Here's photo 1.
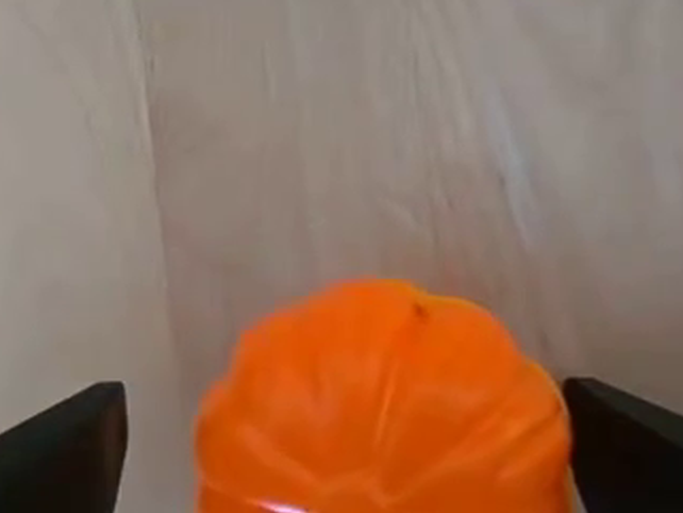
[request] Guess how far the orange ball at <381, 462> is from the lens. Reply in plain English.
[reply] The range from the camera to the orange ball at <381, 462> is 3.2 inches.
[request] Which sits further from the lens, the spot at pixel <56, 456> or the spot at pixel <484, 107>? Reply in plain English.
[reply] Of the spot at pixel <484, 107> and the spot at pixel <56, 456>, the more remote from the camera is the spot at pixel <484, 107>.
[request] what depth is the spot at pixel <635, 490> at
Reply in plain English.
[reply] From the look of it, the spot at pixel <635, 490> is 3.5 inches from the camera.
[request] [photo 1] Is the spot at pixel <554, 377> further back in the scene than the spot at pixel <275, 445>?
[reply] Yes
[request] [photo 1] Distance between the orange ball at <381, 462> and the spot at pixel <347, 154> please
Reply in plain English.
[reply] The distance of the orange ball at <381, 462> from the spot at pixel <347, 154> is about 2.2 inches.
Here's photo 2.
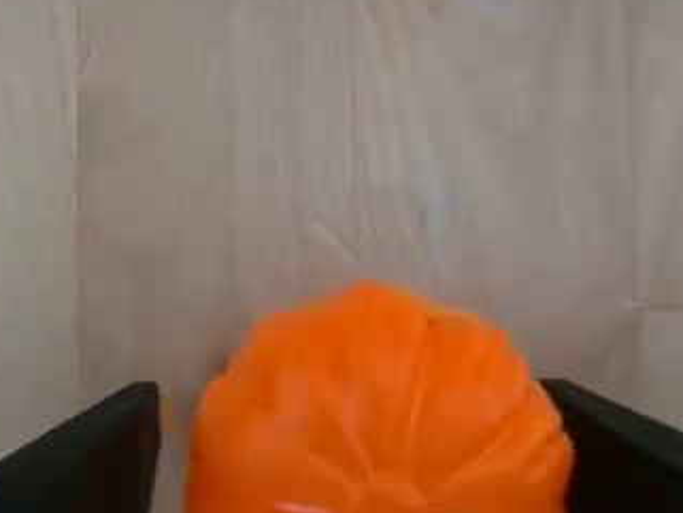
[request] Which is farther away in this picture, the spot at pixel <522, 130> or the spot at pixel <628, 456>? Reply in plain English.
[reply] Of the spot at pixel <522, 130> and the spot at pixel <628, 456>, the one sitting further away is the spot at pixel <522, 130>.
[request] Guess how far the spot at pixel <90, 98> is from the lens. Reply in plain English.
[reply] From the lens, the spot at pixel <90, 98> is about 4.6 inches away.
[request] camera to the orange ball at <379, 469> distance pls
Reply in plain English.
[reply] The orange ball at <379, 469> appears at a camera distance of 3.3 inches.
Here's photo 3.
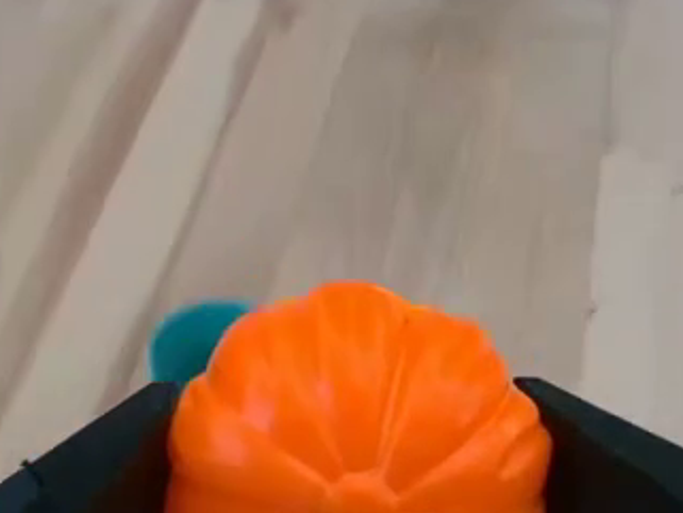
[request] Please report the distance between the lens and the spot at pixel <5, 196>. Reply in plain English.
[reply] In this image, the depth of the spot at pixel <5, 196> is roughly 13.3 inches.
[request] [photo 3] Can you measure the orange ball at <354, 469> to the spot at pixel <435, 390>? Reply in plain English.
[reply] In the real scene, the orange ball at <354, 469> and the spot at pixel <435, 390> are separated by 0.5 inches, point to point.
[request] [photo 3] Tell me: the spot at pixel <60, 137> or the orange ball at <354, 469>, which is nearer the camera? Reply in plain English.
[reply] Between the spot at pixel <60, 137> and the orange ball at <354, 469>, the one closer to the camera is the orange ball at <354, 469>.
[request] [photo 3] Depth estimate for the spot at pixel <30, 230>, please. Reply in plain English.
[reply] The distance between the lens and the spot at pixel <30, 230> is 12.9 inches.
